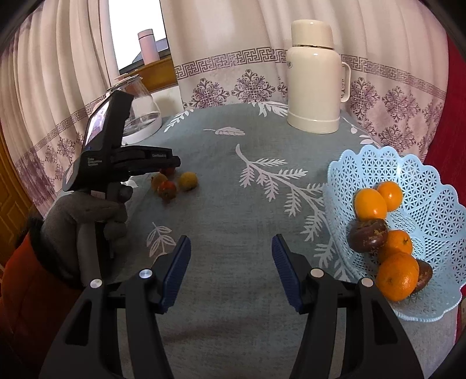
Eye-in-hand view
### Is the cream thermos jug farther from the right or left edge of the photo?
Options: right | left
left

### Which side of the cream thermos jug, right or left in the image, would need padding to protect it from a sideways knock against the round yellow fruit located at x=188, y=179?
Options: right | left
left

